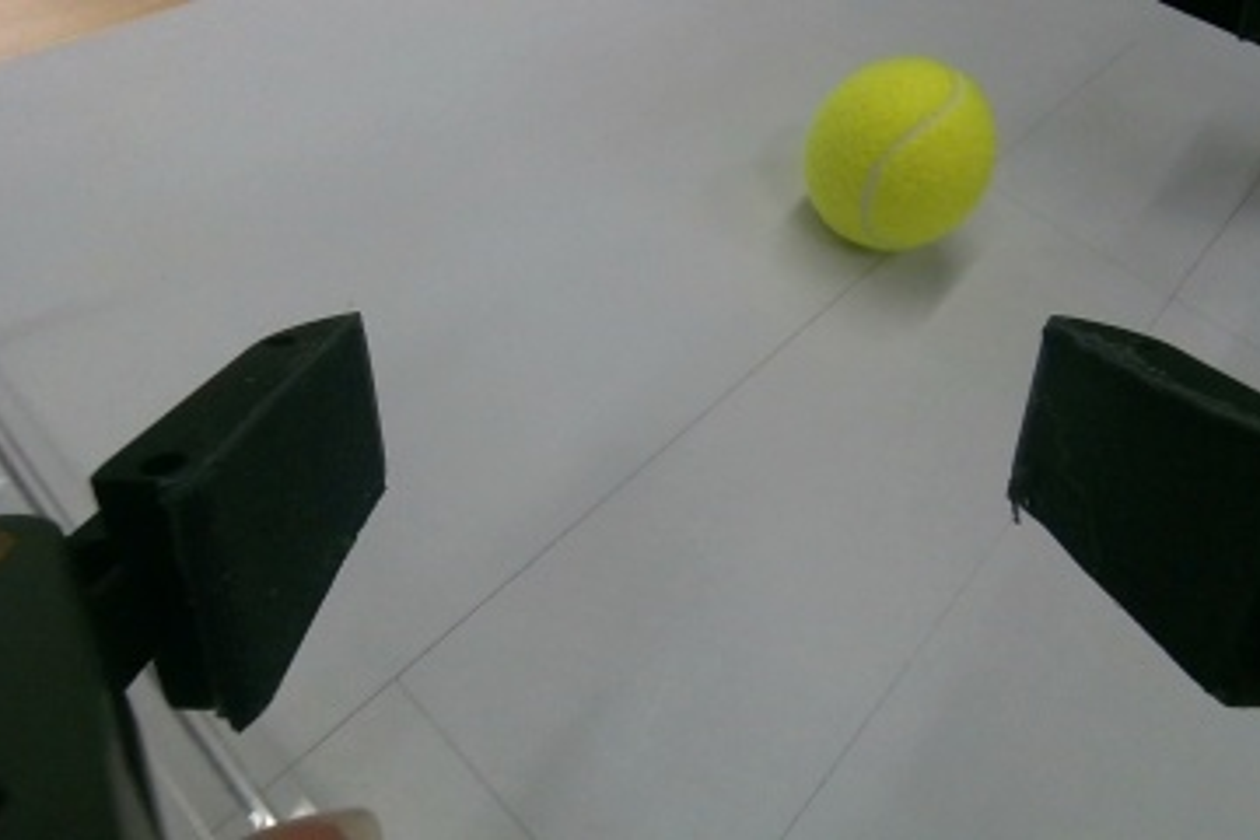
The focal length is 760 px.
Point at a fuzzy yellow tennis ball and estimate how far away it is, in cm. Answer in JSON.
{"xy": [901, 141], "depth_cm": 24.8}
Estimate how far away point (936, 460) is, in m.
0.246
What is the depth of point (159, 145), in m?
0.283
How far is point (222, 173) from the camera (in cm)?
27.8
